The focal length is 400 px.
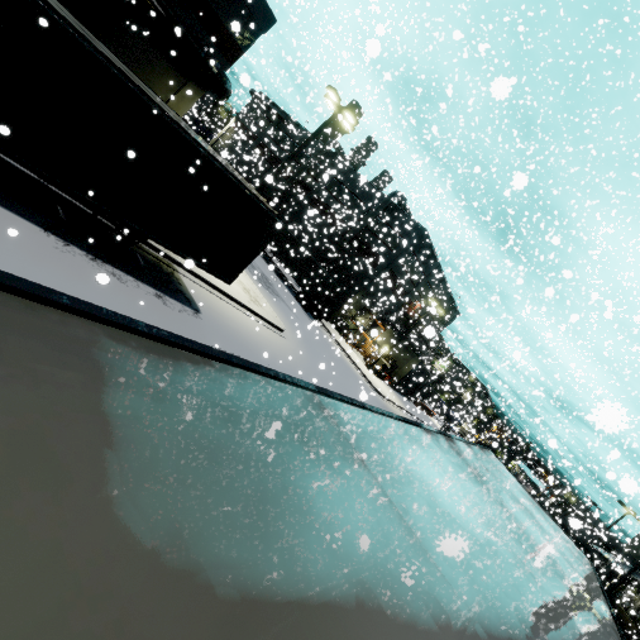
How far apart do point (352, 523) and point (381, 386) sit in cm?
4001

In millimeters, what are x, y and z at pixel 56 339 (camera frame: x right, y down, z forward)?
(-662, 55, 1083)

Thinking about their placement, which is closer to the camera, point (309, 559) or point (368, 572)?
point (309, 559)

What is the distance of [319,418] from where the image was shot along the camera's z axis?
2058 millimetres

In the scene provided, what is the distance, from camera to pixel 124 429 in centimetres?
100

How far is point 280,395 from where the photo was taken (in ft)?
6.24

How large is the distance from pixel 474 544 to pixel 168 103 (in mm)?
26078

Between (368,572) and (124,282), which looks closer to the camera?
(368,572)

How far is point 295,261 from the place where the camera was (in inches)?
1628

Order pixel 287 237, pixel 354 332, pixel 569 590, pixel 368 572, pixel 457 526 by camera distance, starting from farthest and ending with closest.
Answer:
1. pixel 354 332
2. pixel 287 237
3. pixel 569 590
4. pixel 457 526
5. pixel 368 572

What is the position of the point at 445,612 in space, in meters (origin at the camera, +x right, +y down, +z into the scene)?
(0.49, 1.13, 1.45)

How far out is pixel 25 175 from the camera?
11616 millimetres

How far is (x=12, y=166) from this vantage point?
37.2 ft

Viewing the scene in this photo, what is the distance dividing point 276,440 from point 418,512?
1.05m

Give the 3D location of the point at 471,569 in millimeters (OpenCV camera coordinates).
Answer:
(803, 1327, 1998)

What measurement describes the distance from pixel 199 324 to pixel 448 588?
41.7ft

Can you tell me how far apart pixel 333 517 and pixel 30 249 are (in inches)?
392

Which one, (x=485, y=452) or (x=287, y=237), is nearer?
(x=485, y=452)

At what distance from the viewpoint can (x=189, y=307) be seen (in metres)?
13.9

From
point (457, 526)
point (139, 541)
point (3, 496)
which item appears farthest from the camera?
point (457, 526)

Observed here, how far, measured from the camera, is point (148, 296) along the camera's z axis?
39.4 ft

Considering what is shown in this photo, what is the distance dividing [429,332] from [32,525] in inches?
146

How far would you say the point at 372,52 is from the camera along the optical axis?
438 centimetres
